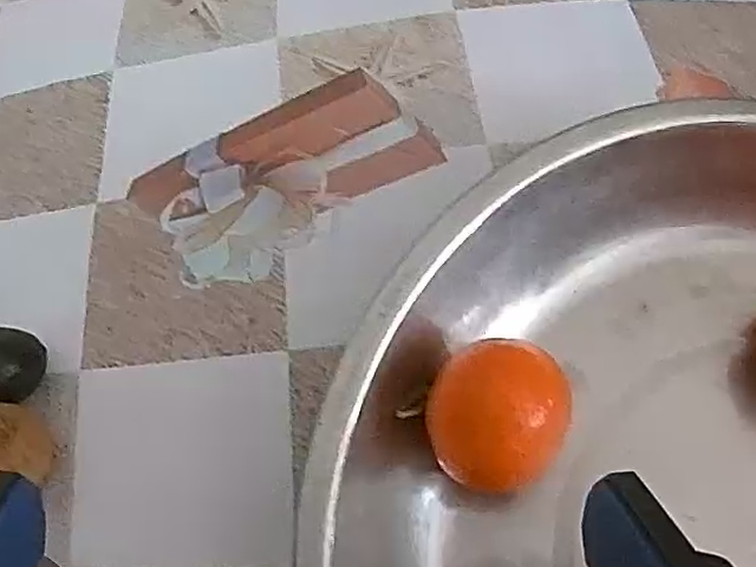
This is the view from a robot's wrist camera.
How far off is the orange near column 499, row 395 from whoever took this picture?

156 mm

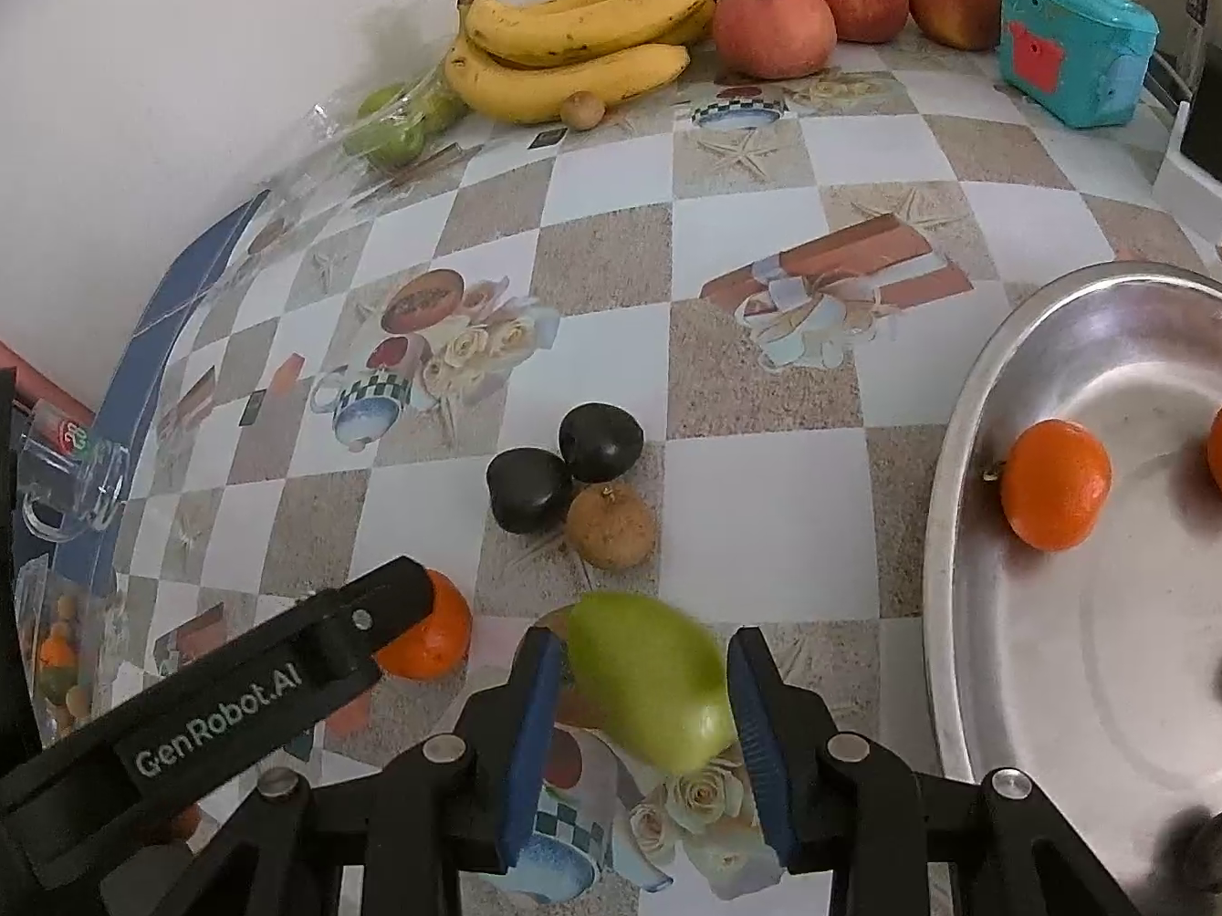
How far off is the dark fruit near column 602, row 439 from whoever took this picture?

173 mm

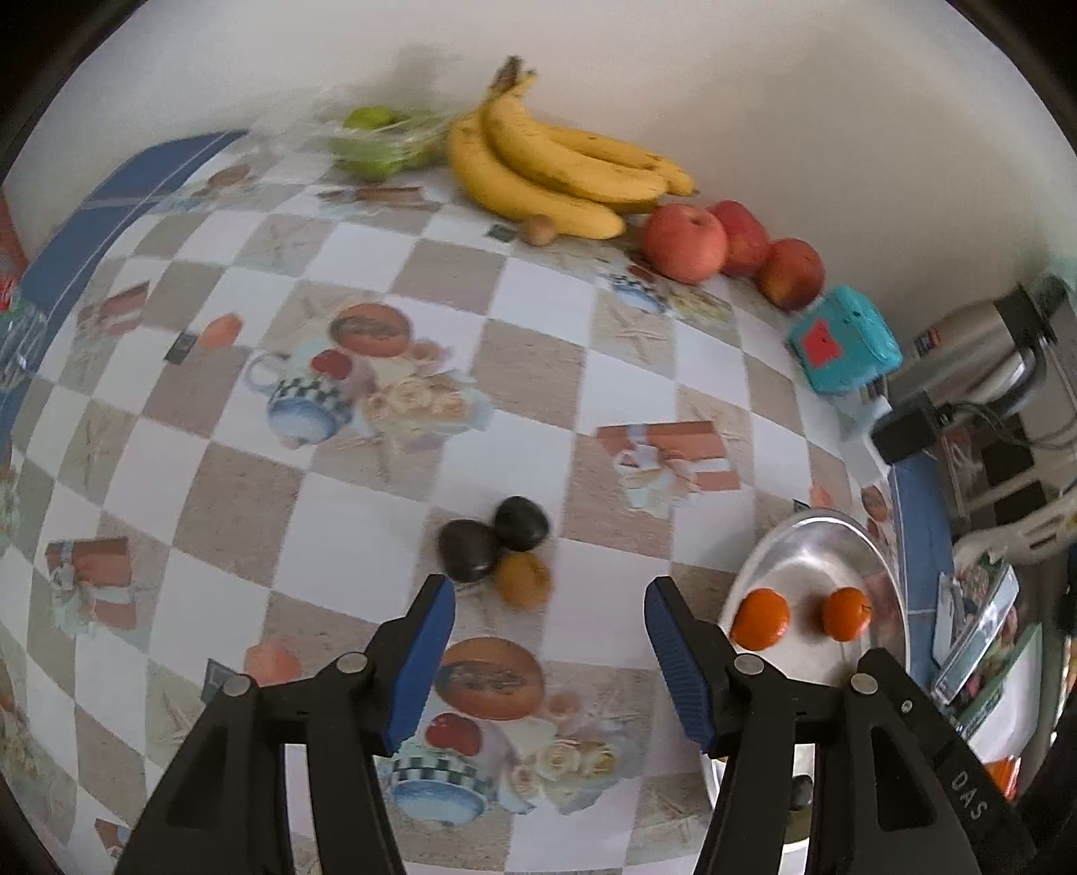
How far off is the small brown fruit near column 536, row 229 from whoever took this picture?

263 mm

